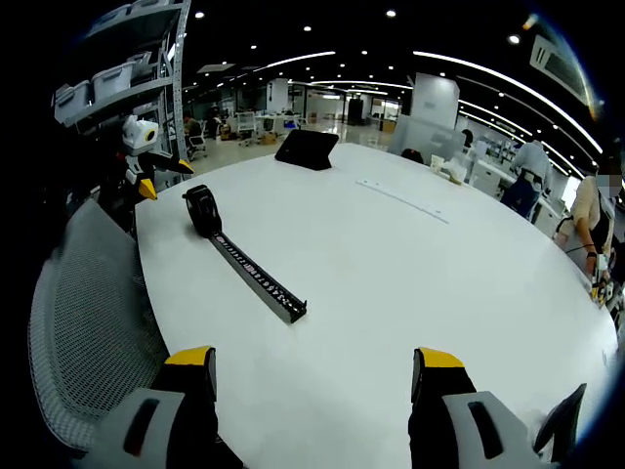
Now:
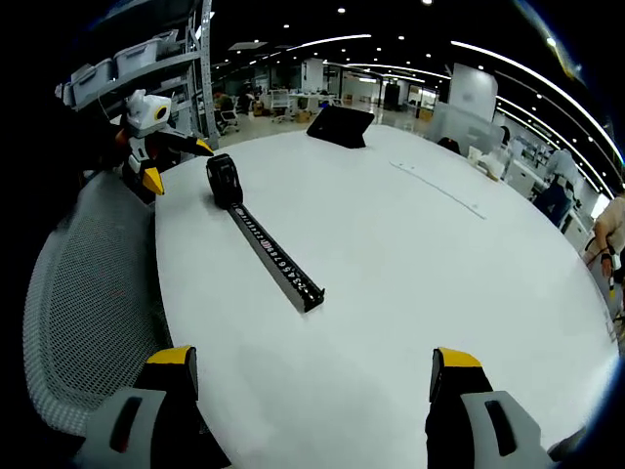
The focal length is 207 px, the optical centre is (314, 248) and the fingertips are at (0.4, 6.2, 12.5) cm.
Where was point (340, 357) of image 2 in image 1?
[327, 359]
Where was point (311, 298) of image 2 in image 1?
[295, 310]
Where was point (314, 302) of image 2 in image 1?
[299, 313]
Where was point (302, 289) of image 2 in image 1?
[286, 304]
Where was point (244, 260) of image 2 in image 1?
[229, 283]
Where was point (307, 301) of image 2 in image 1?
[292, 313]
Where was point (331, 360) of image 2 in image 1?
[320, 363]
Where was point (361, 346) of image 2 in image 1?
[345, 348]
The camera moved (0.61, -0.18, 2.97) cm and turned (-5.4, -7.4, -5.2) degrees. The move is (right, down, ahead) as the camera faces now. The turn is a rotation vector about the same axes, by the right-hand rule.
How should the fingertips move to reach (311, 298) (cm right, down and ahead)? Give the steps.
Match in image 1: (295, 310)
Lens distortion: too large to triangulate
Estimated depth ≈ 20.4 cm
Right of the camera = (x - centre x) · depth / focal length = (311 - 314) · 20.4 / 207 = -0.3 cm
Down from the camera = (y - centre y) · depth / focal length = (298 - 248) · 20.4 / 207 = 4.9 cm
From the fingertips = (right, down, depth) - fingertips = (-0.3, 4.9, 20.4) - (0.4, 6.2, 12.5) = (-0.7, -1.3, 7.9) cm
Is that point where the fingertips would close? no
